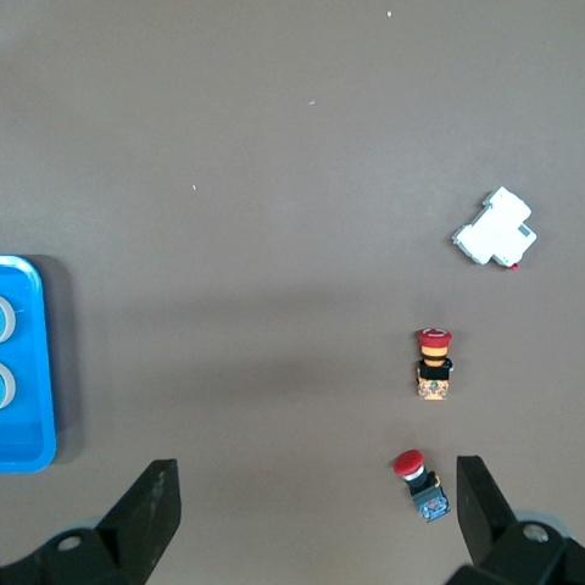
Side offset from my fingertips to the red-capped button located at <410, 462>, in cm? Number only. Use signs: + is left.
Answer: -8.6
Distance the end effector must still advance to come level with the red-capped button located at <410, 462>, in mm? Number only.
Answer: 369
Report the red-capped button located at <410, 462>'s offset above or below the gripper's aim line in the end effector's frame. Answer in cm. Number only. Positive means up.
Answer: -18.1
